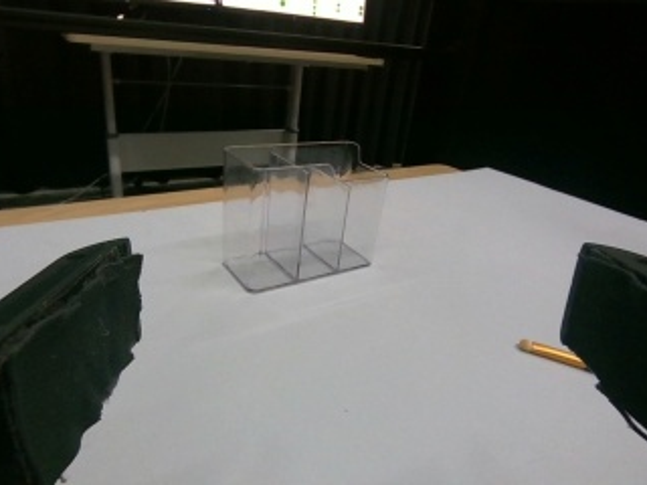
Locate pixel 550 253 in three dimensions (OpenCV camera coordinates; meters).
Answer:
(0.249, 0.012, 0.487)

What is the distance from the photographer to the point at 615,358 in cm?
8.0

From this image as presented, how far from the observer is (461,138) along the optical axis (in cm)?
162.2

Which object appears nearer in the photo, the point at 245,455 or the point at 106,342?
the point at 106,342

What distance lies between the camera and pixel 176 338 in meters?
0.29

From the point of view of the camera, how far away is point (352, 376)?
276mm

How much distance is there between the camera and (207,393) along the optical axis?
0.814 ft

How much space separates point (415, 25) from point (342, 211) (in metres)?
2.39

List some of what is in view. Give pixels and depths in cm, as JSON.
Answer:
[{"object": "organizer", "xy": [302, 213], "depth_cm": 33.8}, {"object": "pencil", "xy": [550, 352], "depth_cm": 31.5}]

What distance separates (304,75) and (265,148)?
2.14 meters

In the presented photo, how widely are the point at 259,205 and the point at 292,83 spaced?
1.64 metres

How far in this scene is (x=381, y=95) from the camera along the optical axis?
8.662 ft

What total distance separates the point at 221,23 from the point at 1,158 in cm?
116.6

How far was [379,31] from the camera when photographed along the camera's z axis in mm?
2304

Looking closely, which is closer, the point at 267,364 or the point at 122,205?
the point at 267,364

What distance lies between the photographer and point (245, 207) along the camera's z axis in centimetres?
33.2

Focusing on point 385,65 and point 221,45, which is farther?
point 385,65

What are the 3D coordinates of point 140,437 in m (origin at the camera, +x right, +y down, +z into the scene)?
(-0.092, 0.098, 0.216)
